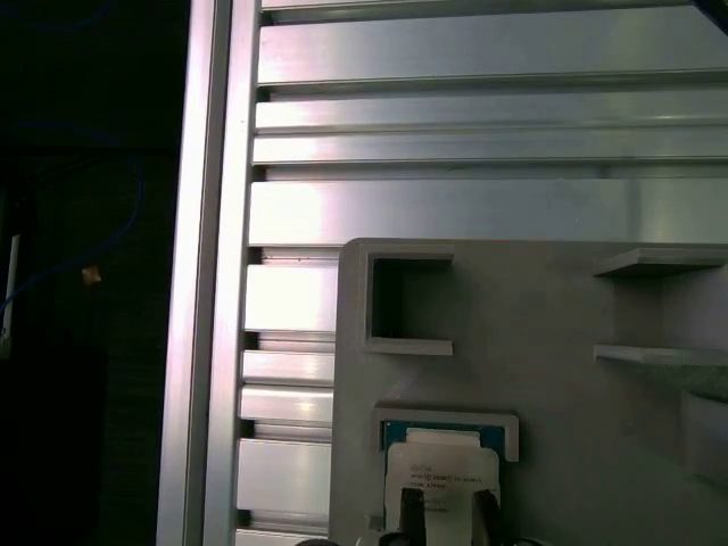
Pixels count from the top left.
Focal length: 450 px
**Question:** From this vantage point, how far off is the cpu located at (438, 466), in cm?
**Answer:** 18.4cm

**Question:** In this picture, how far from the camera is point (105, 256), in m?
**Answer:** 1.129m

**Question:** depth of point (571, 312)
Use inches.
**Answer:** 7.6in

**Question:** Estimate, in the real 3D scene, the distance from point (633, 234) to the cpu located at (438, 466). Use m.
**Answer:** 0.130m

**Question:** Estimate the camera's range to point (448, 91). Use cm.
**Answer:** 20.1cm

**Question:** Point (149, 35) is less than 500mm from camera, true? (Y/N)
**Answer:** N

